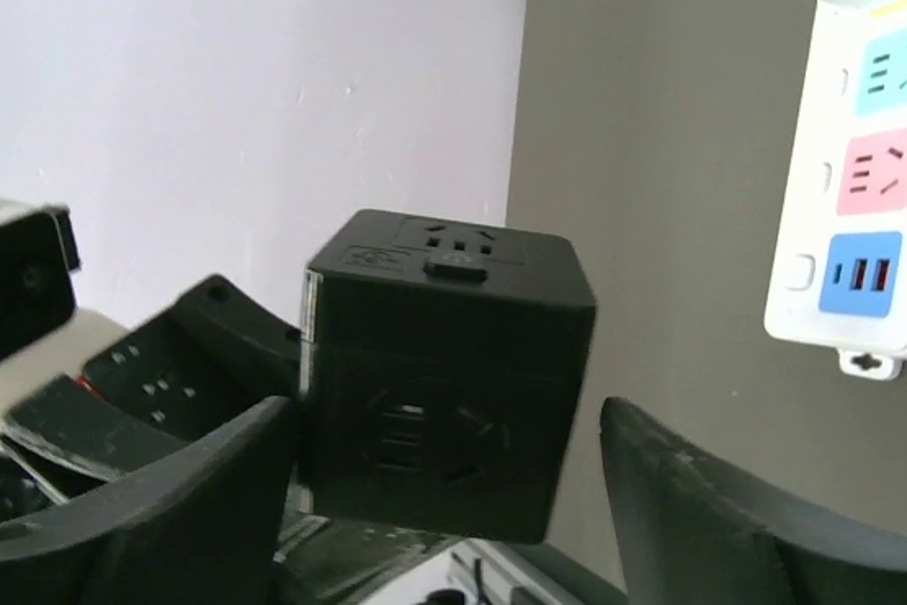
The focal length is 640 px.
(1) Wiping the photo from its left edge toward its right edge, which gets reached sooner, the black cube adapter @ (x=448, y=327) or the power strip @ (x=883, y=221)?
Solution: The black cube adapter
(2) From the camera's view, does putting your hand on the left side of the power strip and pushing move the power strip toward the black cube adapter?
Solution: No
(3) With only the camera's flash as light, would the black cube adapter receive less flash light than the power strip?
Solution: No
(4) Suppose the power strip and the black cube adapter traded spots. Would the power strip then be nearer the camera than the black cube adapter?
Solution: Yes
